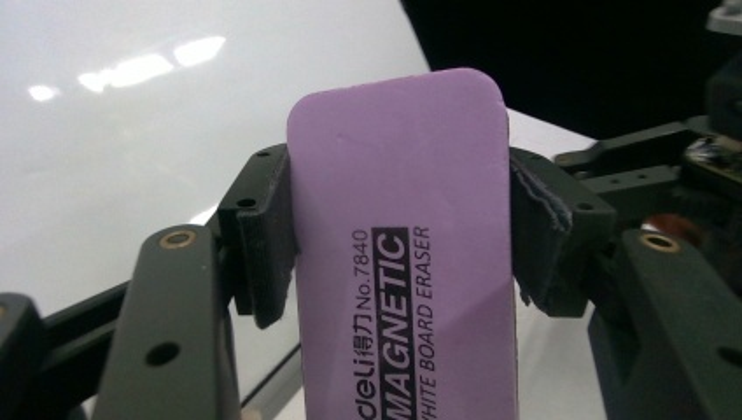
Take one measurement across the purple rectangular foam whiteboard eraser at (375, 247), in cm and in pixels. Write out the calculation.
True span ≈ 5.3 cm
Endpoints: (302, 250), (508, 243)
Span in pixels = √((508 - 302)² + (250 - 243)²) = 206 px
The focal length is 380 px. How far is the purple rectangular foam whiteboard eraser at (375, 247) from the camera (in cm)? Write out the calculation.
Depth = focal length × true span / span in pixels = 380 × 5.3 / 206 = 9.8 cm
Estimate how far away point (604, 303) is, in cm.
6.8
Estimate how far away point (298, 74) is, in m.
0.217
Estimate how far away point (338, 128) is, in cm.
9.8
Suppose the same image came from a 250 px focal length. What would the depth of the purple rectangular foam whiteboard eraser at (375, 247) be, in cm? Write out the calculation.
Depth = focal length × true span / span in pixels = 250 × 5.3 / 206 = 6.4 cm
